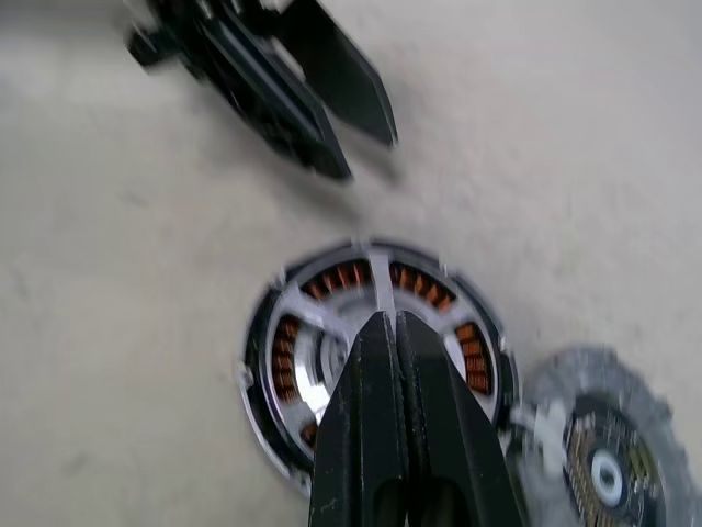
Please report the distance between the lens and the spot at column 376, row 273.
~12.3 cm

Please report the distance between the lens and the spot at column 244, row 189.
~18.7 cm

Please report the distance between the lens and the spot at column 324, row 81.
~19.5 cm

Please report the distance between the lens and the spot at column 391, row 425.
~6.5 cm

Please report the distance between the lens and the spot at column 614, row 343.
~18.6 cm

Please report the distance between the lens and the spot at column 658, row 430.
~14.5 cm

